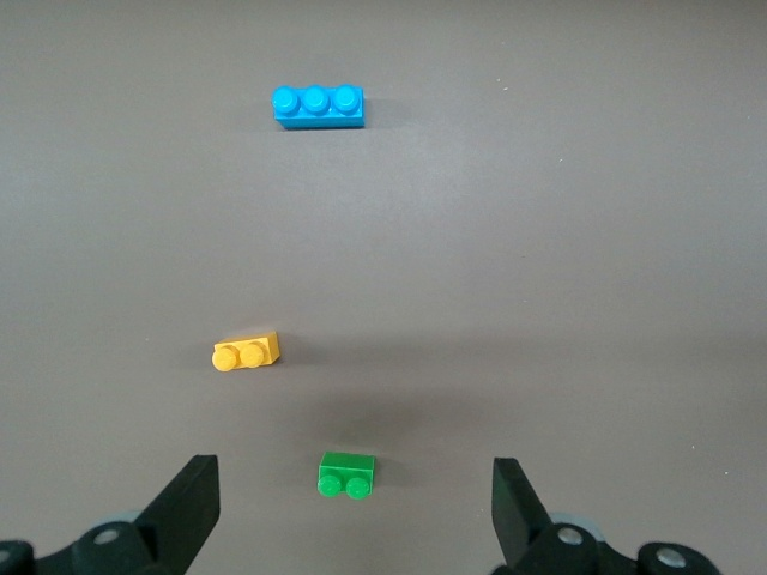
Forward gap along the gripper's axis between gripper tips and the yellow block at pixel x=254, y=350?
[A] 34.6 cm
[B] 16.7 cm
A
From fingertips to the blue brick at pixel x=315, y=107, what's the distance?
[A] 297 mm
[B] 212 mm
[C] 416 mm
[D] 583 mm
C
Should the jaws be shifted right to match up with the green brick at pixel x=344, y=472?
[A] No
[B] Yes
A
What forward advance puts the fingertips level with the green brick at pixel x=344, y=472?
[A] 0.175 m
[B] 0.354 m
B
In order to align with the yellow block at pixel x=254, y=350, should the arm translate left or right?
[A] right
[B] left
B
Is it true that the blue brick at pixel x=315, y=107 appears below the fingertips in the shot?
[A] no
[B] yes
A
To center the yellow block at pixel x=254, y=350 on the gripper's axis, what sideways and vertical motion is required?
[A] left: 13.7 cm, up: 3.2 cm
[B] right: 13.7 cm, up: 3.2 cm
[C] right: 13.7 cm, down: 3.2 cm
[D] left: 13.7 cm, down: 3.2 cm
D
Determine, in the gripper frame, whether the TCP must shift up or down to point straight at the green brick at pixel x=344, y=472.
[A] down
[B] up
A
